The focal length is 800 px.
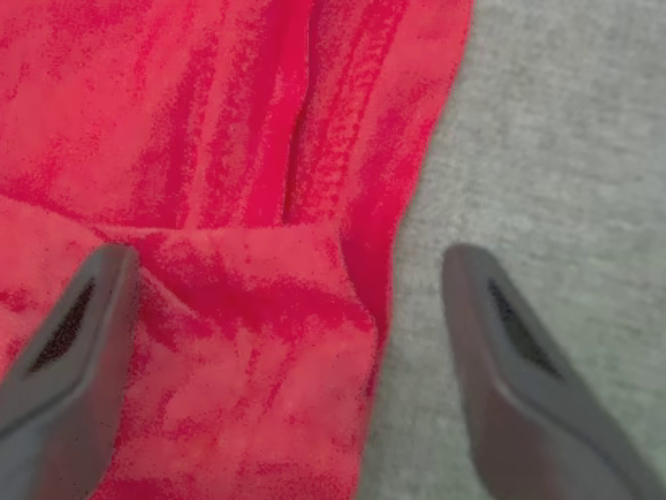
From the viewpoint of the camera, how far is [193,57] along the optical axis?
0.12 metres

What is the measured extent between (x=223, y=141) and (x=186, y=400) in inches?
1.47

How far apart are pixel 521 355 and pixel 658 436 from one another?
0.03 meters

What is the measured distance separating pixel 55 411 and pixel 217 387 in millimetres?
32

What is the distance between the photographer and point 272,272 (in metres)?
0.11

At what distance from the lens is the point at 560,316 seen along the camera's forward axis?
0.374ft

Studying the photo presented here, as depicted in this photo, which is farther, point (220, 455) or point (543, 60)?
point (543, 60)

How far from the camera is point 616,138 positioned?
0.404 ft

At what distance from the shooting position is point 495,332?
0.09m

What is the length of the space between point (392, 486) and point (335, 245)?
33 millimetres

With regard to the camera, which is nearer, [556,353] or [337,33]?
[556,353]

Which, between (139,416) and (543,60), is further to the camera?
(543,60)

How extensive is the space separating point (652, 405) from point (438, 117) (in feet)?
0.17

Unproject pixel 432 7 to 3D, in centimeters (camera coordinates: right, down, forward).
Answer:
(1.6, -3.9, 12.8)

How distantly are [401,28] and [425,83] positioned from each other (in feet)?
0.03

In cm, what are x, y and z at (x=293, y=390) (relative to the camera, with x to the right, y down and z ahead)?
(-0.6, 1.9, 10.7)

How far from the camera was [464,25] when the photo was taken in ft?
0.42

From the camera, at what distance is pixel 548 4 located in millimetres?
131

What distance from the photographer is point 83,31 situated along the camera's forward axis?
0.402ft

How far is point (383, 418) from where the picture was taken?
11.0 cm

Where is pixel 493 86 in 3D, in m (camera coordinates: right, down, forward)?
(0.025, -0.026, 0.126)
